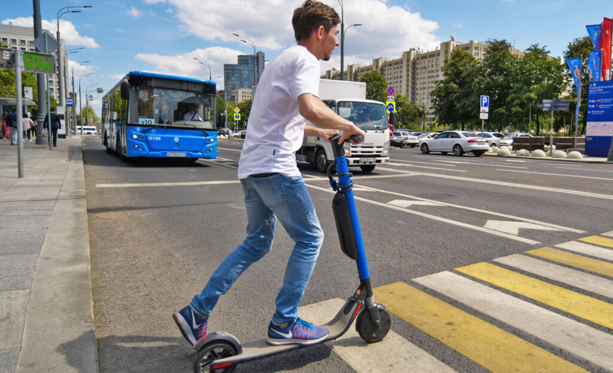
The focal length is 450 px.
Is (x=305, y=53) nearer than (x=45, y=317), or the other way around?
(x=305, y=53)

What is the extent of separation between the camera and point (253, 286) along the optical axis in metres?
3.66

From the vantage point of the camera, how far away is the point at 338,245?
196 inches

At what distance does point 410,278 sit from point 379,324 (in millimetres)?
1353

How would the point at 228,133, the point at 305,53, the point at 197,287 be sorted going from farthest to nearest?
the point at 228,133 → the point at 197,287 → the point at 305,53

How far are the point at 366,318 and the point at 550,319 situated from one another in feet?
4.49

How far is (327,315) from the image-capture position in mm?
3047

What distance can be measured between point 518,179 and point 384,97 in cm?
5581

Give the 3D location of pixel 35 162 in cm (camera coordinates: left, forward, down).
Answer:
(846, 1411, -76)

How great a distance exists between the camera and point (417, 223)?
623 cm

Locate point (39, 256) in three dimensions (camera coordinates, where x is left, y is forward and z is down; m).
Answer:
(2.41, 4.09, 0.64)

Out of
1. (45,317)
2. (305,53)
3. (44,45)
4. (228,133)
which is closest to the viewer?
(305,53)

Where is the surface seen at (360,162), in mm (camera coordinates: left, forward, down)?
(-1550, 12953, -677)

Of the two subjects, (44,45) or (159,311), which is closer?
(159,311)

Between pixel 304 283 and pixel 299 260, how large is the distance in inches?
5.2

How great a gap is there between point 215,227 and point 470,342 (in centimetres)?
388

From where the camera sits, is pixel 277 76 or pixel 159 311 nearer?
pixel 277 76

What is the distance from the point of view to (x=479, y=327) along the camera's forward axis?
9.55 ft

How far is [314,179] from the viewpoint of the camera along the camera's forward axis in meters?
11.9

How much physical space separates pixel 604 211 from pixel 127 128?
12220mm

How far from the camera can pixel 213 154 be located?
48.4 feet

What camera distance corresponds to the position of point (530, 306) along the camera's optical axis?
327 centimetres

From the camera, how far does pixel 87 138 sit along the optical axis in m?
50.5
